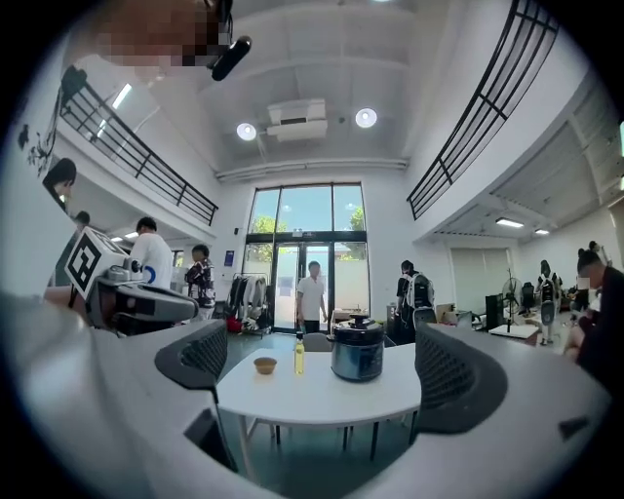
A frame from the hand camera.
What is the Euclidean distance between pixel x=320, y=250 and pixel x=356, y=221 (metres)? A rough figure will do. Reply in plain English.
Measured point to point, pixel x=320, y=250 and pixel x=356, y=221 are 1.5m apart.

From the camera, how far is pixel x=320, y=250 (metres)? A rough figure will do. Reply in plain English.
Judging by eye, pixel x=320, y=250 is 4.5m from the camera.

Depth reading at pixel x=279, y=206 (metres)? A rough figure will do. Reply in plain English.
The depth of pixel x=279, y=206 is 5.0m.

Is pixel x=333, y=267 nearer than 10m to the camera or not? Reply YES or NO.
YES

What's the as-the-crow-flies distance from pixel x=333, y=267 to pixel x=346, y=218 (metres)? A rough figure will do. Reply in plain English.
The Euclidean distance from pixel x=333, y=267 to pixel x=346, y=218 measures 1.6m.

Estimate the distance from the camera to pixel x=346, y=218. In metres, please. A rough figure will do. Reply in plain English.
Pixel x=346, y=218 sits 4.6m from the camera.

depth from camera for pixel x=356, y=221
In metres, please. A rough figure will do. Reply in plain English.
Pixel x=356, y=221 appears at a camera distance of 4.5m.

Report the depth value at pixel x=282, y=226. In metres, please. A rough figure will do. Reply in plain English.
Pixel x=282, y=226 appears at a camera distance of 4.8m.

